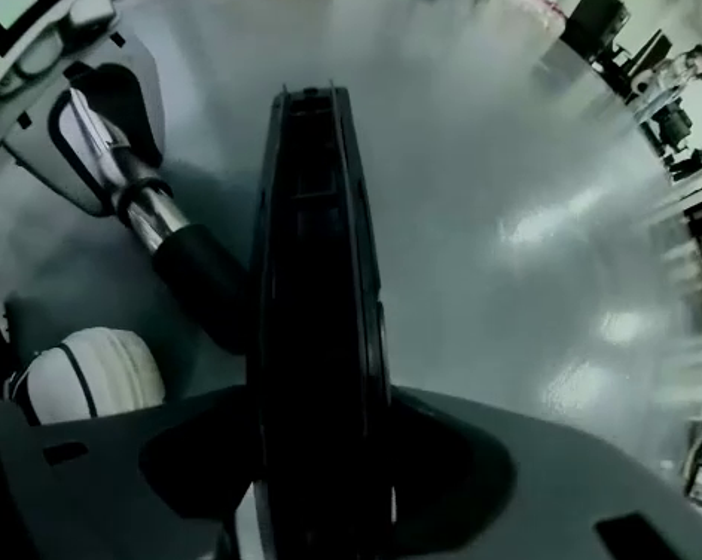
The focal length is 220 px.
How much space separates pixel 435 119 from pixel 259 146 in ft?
0.65

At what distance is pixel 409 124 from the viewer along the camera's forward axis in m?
0.22

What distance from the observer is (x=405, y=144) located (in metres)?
0.21

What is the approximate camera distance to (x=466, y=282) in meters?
0.19

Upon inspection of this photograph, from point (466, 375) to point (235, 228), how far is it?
22.3 centimetres

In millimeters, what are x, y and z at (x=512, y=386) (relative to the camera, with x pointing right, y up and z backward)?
(150, -98, -178)

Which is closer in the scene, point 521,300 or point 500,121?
point 521,300

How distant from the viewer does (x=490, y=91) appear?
251 mm

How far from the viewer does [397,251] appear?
0.598 feet

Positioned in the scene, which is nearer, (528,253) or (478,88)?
(528,253)

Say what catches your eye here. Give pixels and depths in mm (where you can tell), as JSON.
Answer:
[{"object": "wand", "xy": [158, 220], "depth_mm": 115}, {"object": "floor nozzle", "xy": [316, 323]}]

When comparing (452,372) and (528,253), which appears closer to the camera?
(452,372)

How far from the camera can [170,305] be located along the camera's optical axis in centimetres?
14.7

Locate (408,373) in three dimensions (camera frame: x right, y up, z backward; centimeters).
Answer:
(4.4, -7.1, -16.5)

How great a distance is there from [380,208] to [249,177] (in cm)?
11.7

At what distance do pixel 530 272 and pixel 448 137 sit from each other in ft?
0.55

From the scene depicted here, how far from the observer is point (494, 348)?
18.1 centimetres

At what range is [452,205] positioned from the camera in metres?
0.20
